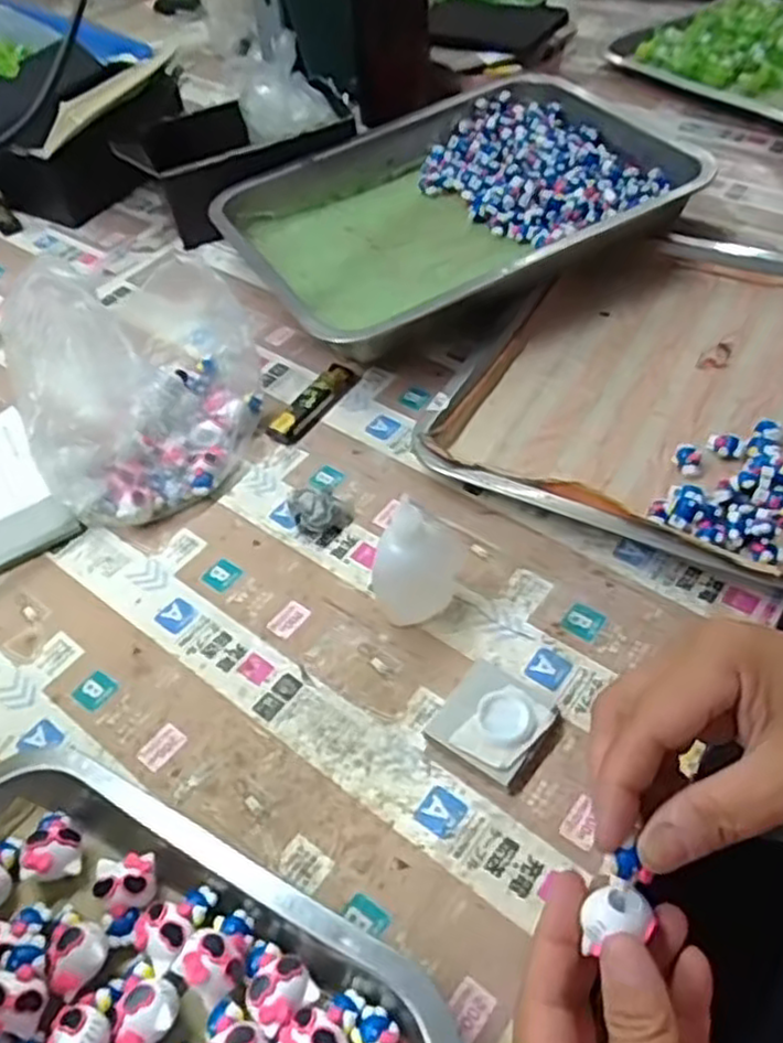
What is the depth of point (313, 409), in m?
0.549
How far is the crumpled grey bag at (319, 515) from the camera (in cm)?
48.6
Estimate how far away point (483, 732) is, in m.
0.380
